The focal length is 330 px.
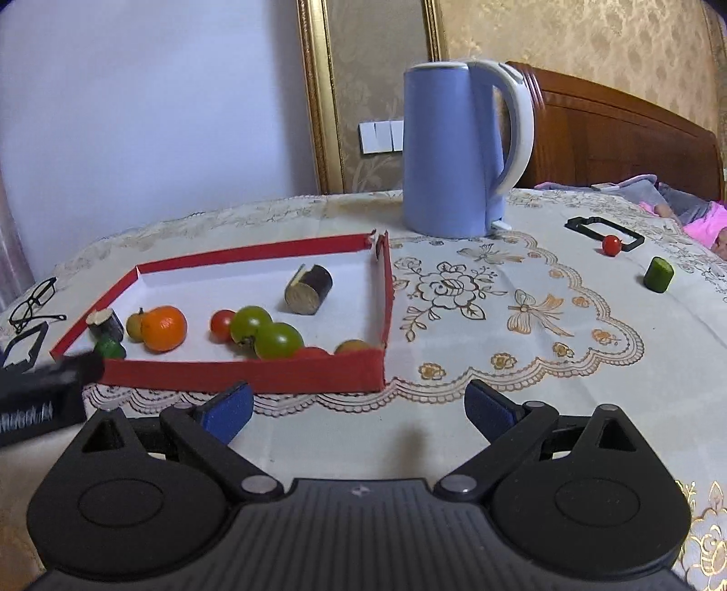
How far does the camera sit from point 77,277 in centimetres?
48.5

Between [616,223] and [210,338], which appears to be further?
[616,223]

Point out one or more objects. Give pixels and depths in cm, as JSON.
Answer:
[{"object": "dark wooden headboard", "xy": [613, 136], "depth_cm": 88.1}]

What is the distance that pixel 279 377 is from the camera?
0.204m

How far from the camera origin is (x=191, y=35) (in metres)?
0.680

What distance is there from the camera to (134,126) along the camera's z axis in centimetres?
77.5

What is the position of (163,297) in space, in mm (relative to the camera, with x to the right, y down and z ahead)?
(-228, -6, 352)

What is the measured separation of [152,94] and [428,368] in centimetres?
108.1

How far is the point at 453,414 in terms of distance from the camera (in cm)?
18.7

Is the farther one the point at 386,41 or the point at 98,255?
the point at 386,41

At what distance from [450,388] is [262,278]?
23.7cm

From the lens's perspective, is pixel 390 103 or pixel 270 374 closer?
pixel 270 374

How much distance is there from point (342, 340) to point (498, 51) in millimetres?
1098

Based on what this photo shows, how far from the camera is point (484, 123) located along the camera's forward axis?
13.65 inches

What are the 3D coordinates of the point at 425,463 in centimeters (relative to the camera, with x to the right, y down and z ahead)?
(3.5, 8.4, 16.2)

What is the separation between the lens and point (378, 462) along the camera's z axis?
166 millimetres

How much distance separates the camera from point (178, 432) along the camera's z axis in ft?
0.236

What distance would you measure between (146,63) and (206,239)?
755mm
